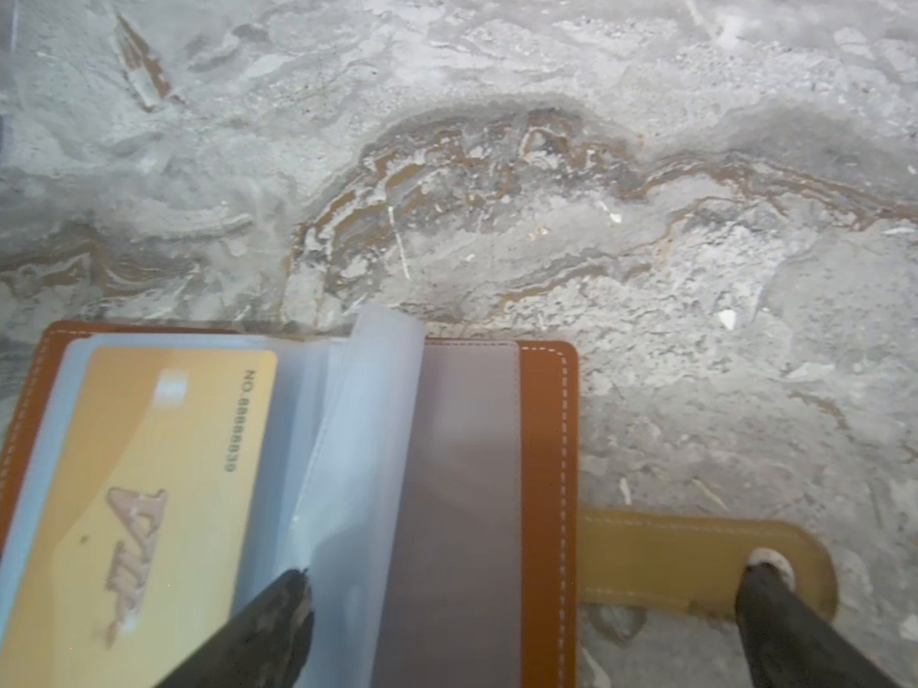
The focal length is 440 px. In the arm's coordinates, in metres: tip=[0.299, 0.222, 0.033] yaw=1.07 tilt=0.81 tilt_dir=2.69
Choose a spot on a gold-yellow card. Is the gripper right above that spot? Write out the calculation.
Gold-yellow card: at (130, 574)
Where the gripper would land: (518, 585)
Offset right in the image ≈ -0.094 m
Offset up in the image ≈ 0.002 m
Image right, in the arm's axes = (cos(yaw), sin(yaw)) = (cos(1.07), sin(1.07)) = (0.480, 0.877)
Image up, in the arm's axes = (-sin(yaw), cos(yaw)) = (-0.877, 0.480)
Move = offset right × image right + offset up × image up = -0.094 × (0.480, 0.877) + 0.002 × (-0.877, 0.480) = (-0.047, -0.081) m
Goal = tip + move = (0.299, 0.222) + (-0.047, -0.081) = (0.252, 0.141) m
Distance to move = √((-0.047)² + (-0.081)²) = 0.094 m
Lined up (within 0.02 m)? 0.094 ≥ 0.02, so no
